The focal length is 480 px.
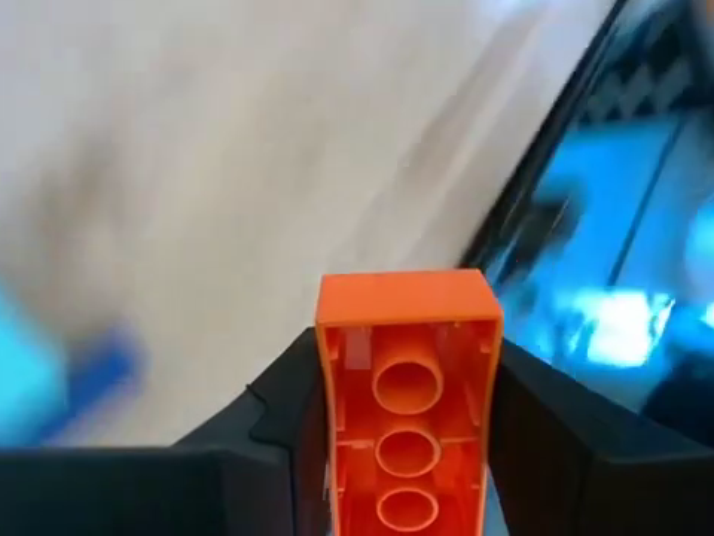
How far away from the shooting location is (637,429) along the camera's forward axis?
6.2cm

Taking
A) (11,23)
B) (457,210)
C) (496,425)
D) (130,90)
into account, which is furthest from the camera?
(457,210)

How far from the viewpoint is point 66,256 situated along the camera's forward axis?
0.23 meters

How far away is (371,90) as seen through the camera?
1.186ft

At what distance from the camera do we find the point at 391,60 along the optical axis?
371 millimetres

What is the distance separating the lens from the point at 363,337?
0.09 m

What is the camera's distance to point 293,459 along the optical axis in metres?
0.07

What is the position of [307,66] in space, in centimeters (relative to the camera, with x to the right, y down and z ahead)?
(-3.4, -13.5, 32.3)

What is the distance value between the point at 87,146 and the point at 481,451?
9.13 inches

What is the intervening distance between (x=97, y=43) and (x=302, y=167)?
13.6 cm

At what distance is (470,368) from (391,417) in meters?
0.02

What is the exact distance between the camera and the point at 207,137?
0.28 metres

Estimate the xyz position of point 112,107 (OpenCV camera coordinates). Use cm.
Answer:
(-12.4, -8.1, 24.1)

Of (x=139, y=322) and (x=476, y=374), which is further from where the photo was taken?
(x=139, y=322)

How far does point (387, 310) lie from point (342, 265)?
273 mm

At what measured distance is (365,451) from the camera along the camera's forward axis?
0.10m

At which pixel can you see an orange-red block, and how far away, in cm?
(406,402), 8.9 cm

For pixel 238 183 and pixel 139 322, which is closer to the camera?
pixel 139 322
